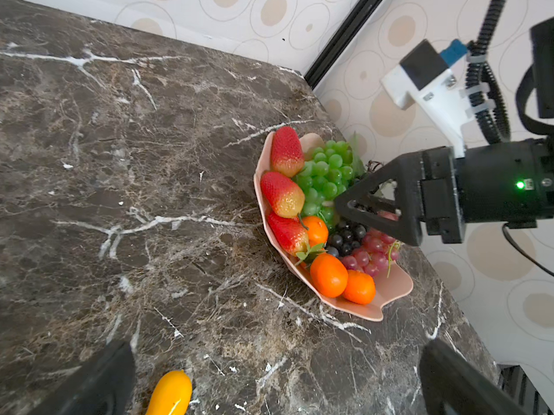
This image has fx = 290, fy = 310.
Out of the fruit bowl @ [393, 287] and the spot at pixel [122, 379], which is closer in?

The spot at pixel [122, 379]

the spot at pixel [481, 376] further than 4 centimetres from cam

Yep

The spot at pixel [147, 297]: less than 10 centimetres from camera?

Nope

